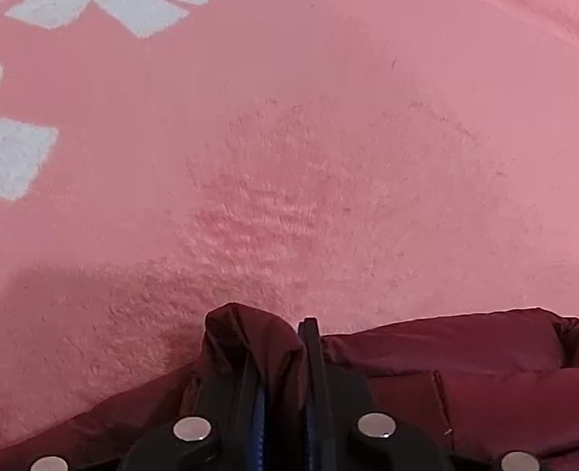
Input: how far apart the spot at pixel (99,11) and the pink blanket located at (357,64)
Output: Approximately 5.3 inches
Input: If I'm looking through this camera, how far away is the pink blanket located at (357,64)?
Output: Approximately 8.7 inches
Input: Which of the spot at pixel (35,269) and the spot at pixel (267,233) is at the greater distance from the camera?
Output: The spot at pixel (267,233)
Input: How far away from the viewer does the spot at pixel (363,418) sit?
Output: Approximately 2.9 inches
